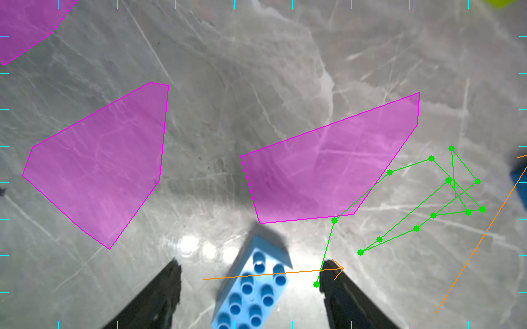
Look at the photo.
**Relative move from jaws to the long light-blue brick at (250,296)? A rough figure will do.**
3 mm to the left, 44 mm down, 12 mm forward.

